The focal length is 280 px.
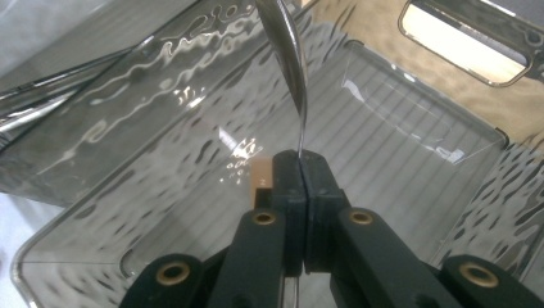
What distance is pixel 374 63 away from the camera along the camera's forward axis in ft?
0.768

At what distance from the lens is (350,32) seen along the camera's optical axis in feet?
0.768

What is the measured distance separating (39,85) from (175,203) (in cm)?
16.3

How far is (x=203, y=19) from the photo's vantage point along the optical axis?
0.172 metres

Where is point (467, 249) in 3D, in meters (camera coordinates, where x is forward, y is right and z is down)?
(0.154, 0.109, 0.053)

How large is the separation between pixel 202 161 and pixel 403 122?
0.153 metres

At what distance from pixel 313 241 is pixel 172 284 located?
0.128ft

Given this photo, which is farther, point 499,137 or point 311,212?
point 499,137

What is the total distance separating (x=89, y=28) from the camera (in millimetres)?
258

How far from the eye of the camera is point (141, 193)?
0.152 m

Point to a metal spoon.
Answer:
[289, 58]

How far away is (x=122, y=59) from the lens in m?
0.148

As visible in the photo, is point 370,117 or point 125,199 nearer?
point 125,199

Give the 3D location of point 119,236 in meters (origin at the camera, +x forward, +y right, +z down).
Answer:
(0.164, -0.090, 0.049)

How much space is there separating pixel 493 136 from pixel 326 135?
12.5cm

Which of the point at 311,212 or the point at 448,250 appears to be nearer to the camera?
the point at 311,212

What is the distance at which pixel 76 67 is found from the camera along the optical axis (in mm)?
240

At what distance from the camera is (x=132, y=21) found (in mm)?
260
